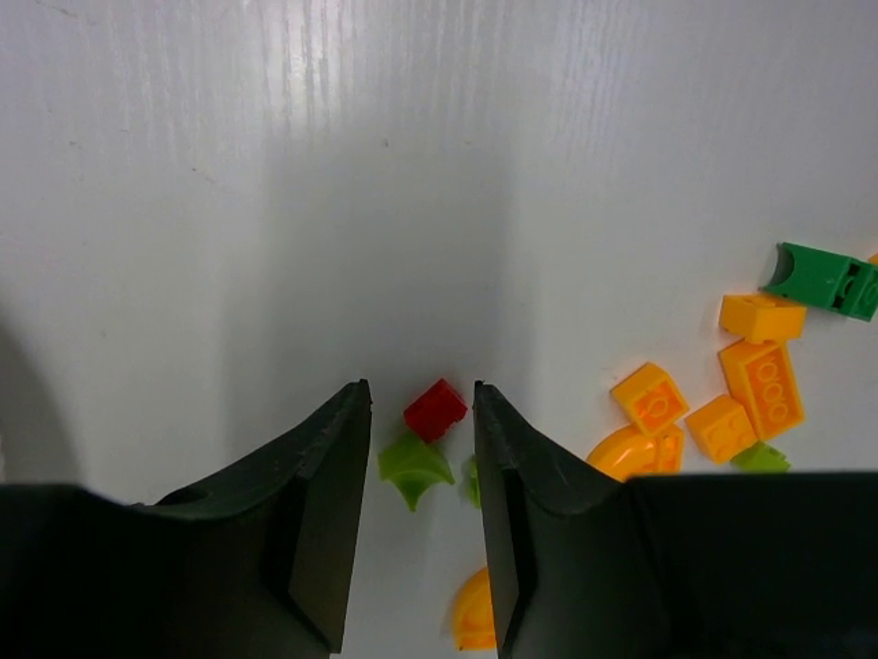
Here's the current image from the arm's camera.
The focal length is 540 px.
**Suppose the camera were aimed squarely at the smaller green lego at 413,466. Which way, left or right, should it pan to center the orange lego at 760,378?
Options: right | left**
right

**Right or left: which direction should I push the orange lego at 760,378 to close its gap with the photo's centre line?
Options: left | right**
left

